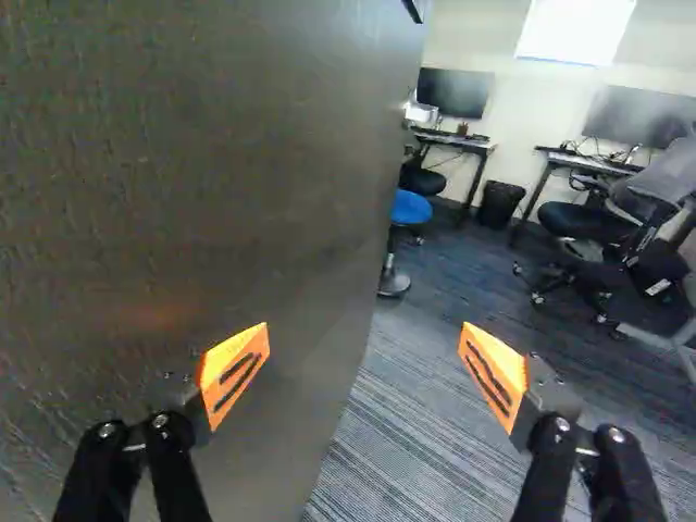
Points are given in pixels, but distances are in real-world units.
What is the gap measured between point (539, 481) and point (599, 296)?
2.37 m

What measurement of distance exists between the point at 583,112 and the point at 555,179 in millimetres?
549

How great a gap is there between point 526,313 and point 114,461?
1855 millimetres

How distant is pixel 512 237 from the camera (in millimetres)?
2480

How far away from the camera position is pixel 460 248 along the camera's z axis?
7.216 ft

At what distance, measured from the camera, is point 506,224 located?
8.707 feet

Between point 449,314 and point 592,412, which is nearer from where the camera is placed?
point 592,412

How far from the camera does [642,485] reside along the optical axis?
7.9 centimetres

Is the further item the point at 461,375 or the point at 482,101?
the point at 482,101

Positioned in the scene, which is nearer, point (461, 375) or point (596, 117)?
point (461, 375)

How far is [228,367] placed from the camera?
5.60 inches

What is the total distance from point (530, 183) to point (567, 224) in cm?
130.1

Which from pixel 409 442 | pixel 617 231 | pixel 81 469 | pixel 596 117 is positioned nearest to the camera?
pixel 81 469

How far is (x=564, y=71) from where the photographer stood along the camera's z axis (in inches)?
80.40

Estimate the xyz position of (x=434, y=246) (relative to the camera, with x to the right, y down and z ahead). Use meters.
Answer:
(0.648, -0.226, 2.183)

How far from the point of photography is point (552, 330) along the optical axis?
1.46 m

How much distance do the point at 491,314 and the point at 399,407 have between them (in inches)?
33.48

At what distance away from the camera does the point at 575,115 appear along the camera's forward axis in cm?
212.5

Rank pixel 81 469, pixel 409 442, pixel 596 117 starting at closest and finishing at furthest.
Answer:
pixel 81 469 < pixel 409 442 < pixel 596 117

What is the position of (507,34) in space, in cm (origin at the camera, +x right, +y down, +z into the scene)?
(127.4, -203.5, 214.1)

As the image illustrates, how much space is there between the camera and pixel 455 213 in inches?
113.62

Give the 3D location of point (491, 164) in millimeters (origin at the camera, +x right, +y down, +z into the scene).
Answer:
(1361, -1107, 2627)

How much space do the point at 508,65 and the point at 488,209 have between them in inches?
48.51
